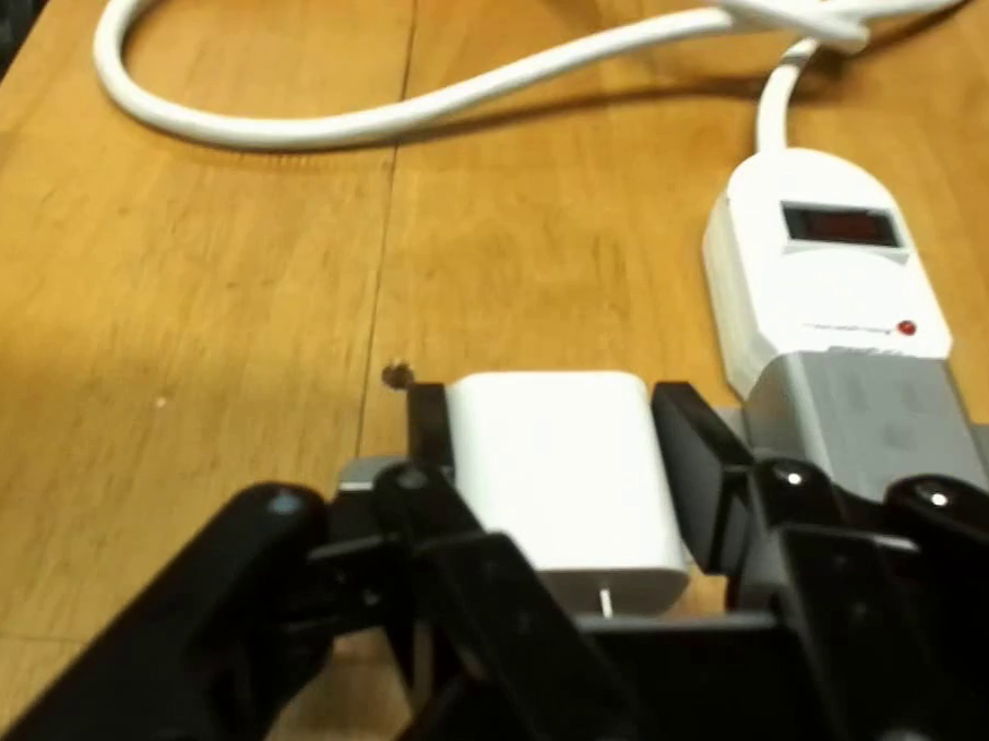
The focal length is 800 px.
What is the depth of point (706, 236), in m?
0.249
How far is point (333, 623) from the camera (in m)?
0.119
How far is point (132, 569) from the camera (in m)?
0.187
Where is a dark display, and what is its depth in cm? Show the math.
Position in the image: (824, 225)
Endpoints: (786, 221), (894, 229)
Size in pixels = sqrt((894 - 786)^2 + (229 - 221)^2) = 108 px
Physical size ≈ 3.0 cm
Depth = focal length * physical size / size in pixels = 800 * 3.0 / 108 = 22.2 cm
